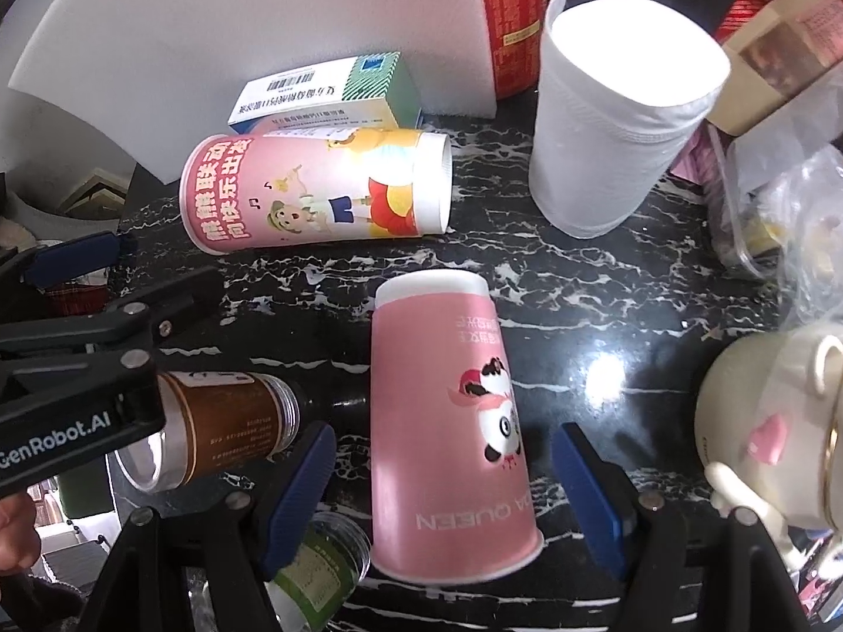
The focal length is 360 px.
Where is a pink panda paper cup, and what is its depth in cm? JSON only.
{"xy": [446, 429], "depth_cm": 14.5}
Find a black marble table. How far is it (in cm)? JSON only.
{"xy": [593, 288], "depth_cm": 21.1}
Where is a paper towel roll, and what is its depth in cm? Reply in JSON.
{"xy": [616, 117], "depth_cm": 9.8}
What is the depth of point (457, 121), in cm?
23.7
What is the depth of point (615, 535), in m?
0.067
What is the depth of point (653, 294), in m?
0.203
